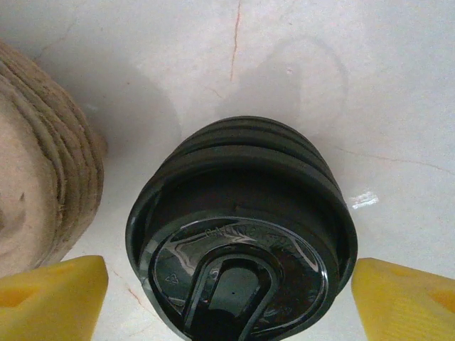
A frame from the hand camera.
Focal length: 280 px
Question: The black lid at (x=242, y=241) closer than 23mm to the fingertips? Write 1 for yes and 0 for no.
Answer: 1

